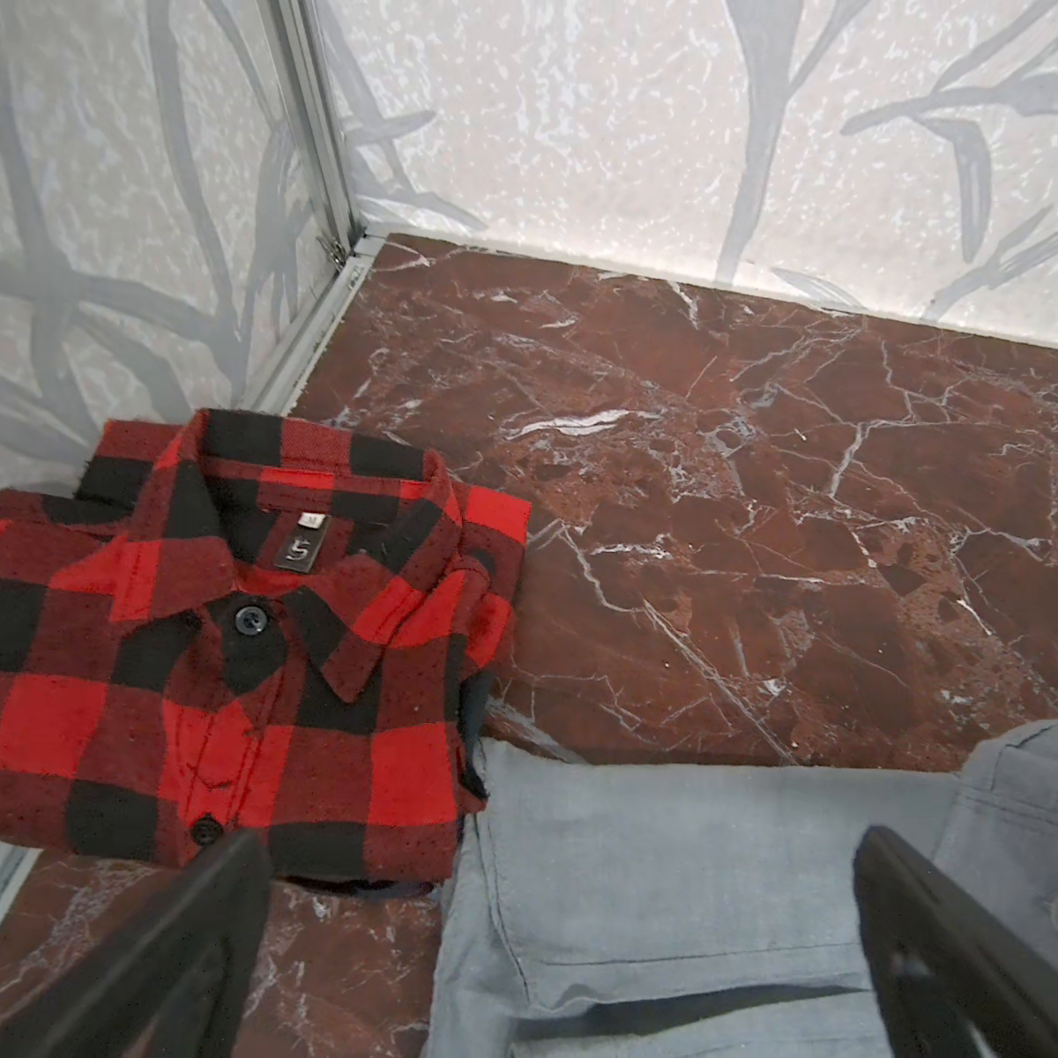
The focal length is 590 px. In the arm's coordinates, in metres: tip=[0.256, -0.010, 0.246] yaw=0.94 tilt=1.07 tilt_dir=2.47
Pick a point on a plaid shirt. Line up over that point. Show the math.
Plaid shirt: at (162, 692)
Going straight down, the gripper lands at: (525, 934)
Gap right in the picture ≈ -0.156 m
Gap up in the picture ≈ 0.079 m
Picture right, in the arm's axes = (cos(yaw), sin(yaw)) = (cos(0.94), sin(0.94)) = (0.590, 0.808)
Picture up, in the arm's axes = (-sin(yaw), cos(yaw)) = (-0.808, 0.590)
Move = gap right × picture right + gap up × picture up = -0.156 × (0.590, 0.808) + 0.079 × (-0.808, 0.590) = (-0.156, -0.079) m
New position = tip + move = (0.256, -0.010) + (-0.156, -0.079) = (0.100, -0.089) m
Length of the move = √((-0.156)² + (-0.079)²) = 0.175 m
Lined up already (within 0.02 m)? 0.175 ≥ 0.02, so no
